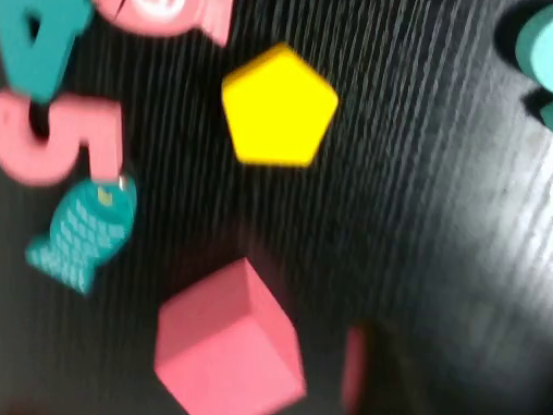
(1) What distance separates the pink cube at (229, 361) from the camera?
A: 21.3 cm
B: 10.1 cm
Solution: A: 21.3 cm
(2) Now find how far point (62, 87) is from the pink cube at (229, 361).
A: 4.8 cm
B: 2.3 cm
C: 10.0 cm
Solution: C: 10.0 cm
(3) Can you tell how far point (144, 198) is from the camera?
A: 21.7 cm
B: 104.4 cm
C: 47.6 cm
Solution: A: 21.7 cm
(4) Please identify which of point (31, 82) and point (166, 249) is nearest the camera.
A: point (166, 249)
B: point (31, 82)
Solution: B: point (31, 82)
(5) What depth would a depth sensor at the camera report for point (309, 200)?
A: 21.8 cm
B: 14.7 cm
Solution: A: 21.8 cm
(6) How far is point (166, 249) away from point (309, 200)?
A: 37.2 cm
B: 10.0 cm
C: 19.3 cm
D: 5.2 cm
Solution: D: 5.2 cm
